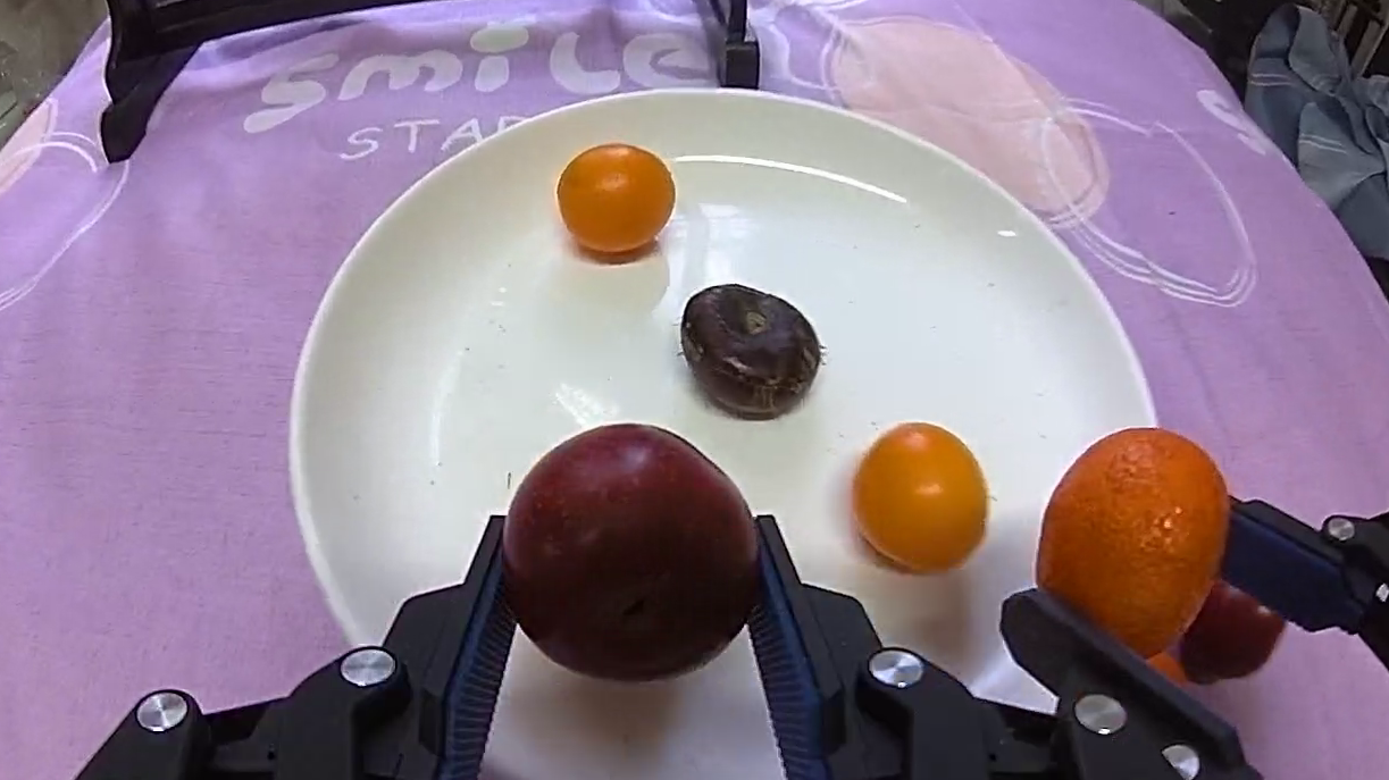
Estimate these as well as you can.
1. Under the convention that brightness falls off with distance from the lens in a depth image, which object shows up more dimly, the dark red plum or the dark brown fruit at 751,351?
The dark brown fruit
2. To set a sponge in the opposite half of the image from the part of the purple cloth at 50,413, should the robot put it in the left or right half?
Right
